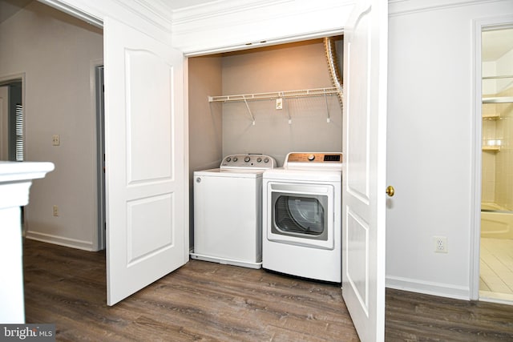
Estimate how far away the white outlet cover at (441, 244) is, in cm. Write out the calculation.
Edge pixels: (440, 236), (440, 253)
Real size ~ 12.0 cm
Apparent size = 253 - 236 = 17 px
Focal length ~ 280 px
Depth = focal length * real size / apparent size = 280 * 12.0 / 17 = 197.6 cm
